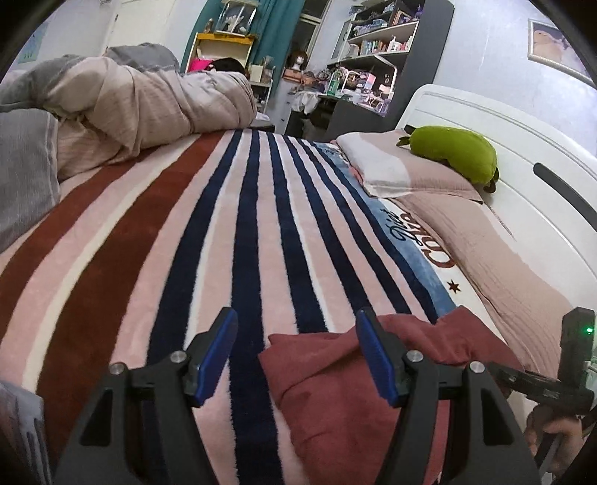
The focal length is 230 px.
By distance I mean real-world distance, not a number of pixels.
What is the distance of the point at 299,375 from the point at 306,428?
0.143 feet

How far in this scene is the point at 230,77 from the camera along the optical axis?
25.33 inches

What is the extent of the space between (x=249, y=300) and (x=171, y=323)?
0.278 feet

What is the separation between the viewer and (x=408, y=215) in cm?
58.0

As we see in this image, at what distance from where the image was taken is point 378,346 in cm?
8.5

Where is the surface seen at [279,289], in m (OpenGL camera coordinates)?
(-0.019, -0.043, -0.256)

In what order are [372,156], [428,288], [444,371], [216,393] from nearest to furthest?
[444,371], [216,393], [428,288], [372,156]

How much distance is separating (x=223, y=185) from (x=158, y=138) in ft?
0.845

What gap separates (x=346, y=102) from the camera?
1070 mm

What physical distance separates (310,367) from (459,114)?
1233 millimetres

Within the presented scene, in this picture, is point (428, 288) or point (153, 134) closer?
point (428, 288)

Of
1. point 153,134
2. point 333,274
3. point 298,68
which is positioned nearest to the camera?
point 333,274

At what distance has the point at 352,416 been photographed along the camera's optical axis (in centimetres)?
12.9

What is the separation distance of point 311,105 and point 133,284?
160.3 centimetres

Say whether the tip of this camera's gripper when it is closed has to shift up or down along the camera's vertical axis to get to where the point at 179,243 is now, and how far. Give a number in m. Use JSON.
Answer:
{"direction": "up", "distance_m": 0.044}

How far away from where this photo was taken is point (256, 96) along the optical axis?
2.051m

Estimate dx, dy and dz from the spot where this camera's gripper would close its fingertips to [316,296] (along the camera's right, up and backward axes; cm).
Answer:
(2.4, -1.8, -13.3)

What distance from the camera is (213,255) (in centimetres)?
26.6

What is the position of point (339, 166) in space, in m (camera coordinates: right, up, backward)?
(0.158, 0.308, -0.784)

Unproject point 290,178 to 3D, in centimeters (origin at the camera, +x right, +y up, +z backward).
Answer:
(-1.3, 18.3, -55.4)

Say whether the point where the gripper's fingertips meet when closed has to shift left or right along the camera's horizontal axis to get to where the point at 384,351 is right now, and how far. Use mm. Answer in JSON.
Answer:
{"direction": "right", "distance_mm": 36}

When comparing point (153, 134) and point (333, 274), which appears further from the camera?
point (153, 134)

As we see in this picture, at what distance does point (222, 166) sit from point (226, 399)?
19.75 inches

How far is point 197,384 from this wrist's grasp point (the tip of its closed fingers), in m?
0.077

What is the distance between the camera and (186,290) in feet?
0.698

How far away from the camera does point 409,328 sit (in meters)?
0.178

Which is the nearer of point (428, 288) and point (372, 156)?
point (428, 288)
